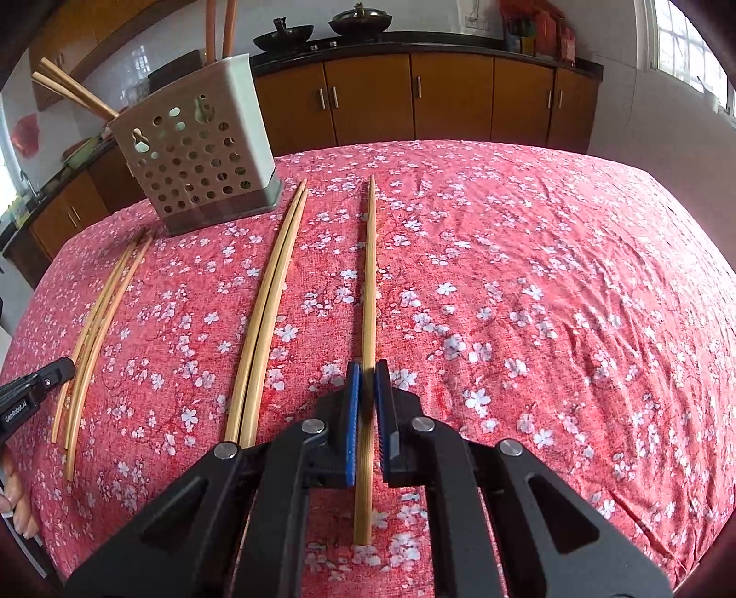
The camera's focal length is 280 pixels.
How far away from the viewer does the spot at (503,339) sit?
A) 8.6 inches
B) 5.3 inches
B)

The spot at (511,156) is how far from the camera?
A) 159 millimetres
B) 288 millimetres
B)

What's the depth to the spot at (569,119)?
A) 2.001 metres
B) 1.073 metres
B)

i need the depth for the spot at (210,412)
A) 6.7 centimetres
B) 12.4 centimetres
B)

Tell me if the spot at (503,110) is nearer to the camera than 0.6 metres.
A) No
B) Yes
A)

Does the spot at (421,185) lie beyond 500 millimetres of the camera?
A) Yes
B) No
B)

